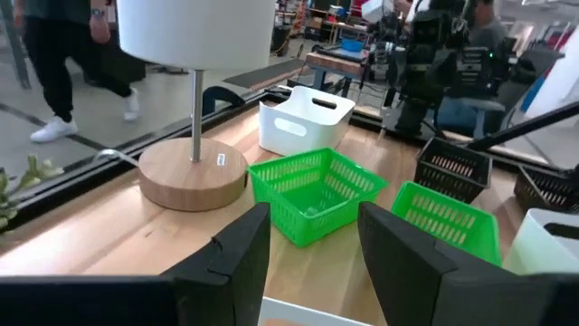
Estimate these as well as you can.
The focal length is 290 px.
* **forward gap from the jaw tips along the gripper's pointing direction to the black basket at x=463, y=177 (inches):** 13.0
* **finger-to-white basket at x=302, y=127 gap (inches):** 14.8
* **the green basket at x=312, y=185 from gripper fingertips (inches):** 13.6
* **side offset from the fingertips to the black basket at x=463, y=177 (inches):** 10.3 to the right
